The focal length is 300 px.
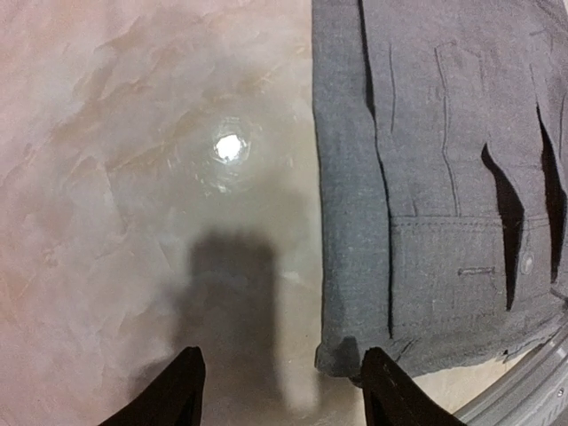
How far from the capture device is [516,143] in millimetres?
136

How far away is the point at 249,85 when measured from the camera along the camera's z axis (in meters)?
0.122

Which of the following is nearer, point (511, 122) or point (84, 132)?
point (84, 132)

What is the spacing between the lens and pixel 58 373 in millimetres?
105

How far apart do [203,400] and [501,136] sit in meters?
0.205

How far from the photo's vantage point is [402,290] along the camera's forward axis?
11.9cm

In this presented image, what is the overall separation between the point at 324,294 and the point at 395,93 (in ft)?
0.309

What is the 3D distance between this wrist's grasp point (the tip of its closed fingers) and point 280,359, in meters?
0.034

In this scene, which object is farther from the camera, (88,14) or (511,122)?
(511,122)

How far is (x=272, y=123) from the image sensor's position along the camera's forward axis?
124mm

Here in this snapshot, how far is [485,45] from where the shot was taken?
13.3 centimetres

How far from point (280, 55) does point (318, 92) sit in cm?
2.5

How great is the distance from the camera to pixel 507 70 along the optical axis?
0.132m

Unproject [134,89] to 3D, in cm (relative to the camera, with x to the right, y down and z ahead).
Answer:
(-6.4, -5.2, 11.4)

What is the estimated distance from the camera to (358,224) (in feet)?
0.391

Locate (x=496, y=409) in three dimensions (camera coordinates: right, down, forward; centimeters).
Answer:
(15.8, 14.8, 14.9)

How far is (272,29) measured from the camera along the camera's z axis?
0.407 ft

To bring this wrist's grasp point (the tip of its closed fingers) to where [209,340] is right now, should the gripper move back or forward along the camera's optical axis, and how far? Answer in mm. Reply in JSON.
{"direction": "forward", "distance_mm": 26}

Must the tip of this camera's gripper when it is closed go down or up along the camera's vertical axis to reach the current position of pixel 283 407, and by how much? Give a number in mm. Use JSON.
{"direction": "down", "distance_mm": 43}

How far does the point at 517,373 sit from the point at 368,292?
0.165 m

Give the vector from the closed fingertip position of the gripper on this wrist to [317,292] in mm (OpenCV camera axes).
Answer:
(15, -16, 34)

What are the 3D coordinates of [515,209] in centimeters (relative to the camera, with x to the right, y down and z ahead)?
(11.5, 0.1, 11.9)

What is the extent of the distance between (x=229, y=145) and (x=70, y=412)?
6.26 inches

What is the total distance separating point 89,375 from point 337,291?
12.3 centimetres
